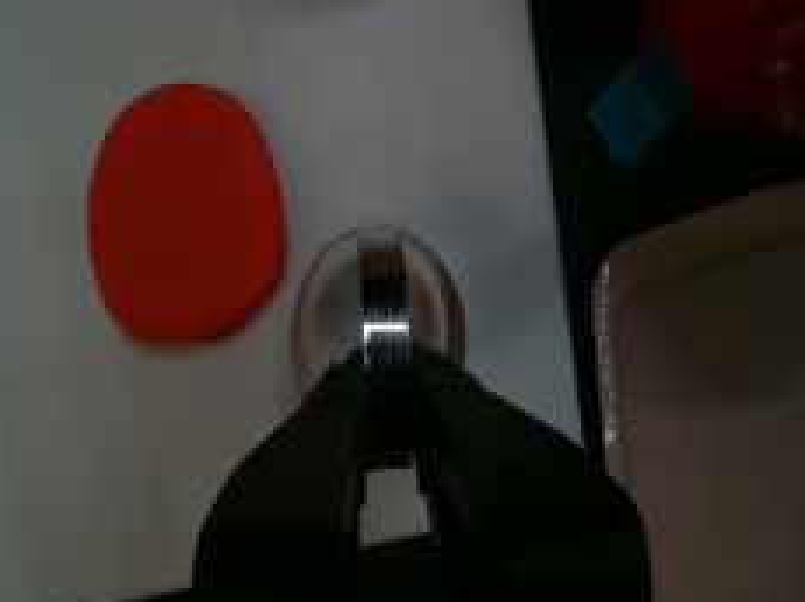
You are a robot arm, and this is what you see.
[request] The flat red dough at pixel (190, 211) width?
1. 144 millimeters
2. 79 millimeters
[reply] 2.
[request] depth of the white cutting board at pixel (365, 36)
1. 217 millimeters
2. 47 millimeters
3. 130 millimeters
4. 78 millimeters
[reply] 1.
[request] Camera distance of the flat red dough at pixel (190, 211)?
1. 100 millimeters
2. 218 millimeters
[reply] 2.
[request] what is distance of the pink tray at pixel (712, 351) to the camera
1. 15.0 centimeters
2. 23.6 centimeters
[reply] 2.
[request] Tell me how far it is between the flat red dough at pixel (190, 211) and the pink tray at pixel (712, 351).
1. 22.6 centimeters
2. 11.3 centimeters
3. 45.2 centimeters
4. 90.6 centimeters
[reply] 1.
